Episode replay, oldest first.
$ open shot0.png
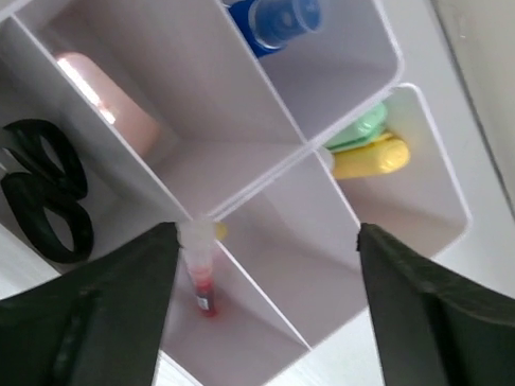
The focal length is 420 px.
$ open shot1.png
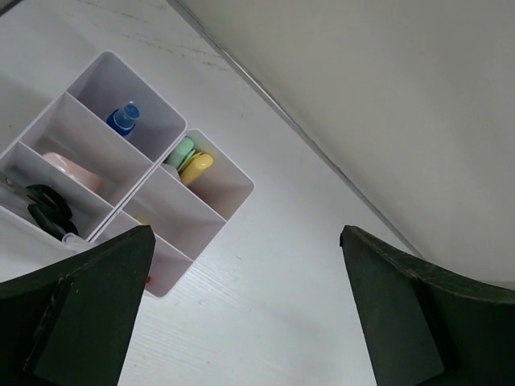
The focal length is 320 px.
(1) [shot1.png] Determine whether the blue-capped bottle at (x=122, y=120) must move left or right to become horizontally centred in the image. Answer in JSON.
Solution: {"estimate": "right"}
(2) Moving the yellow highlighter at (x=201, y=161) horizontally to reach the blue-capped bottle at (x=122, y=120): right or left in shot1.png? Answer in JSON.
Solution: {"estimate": "left"}
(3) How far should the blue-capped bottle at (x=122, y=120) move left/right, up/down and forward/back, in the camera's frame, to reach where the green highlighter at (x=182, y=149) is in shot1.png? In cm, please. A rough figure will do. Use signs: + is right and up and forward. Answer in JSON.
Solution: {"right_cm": 5, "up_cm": -2, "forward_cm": 3}
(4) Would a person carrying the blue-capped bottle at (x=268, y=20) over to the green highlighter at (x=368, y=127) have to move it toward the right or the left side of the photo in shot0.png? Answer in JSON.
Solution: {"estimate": "right"}
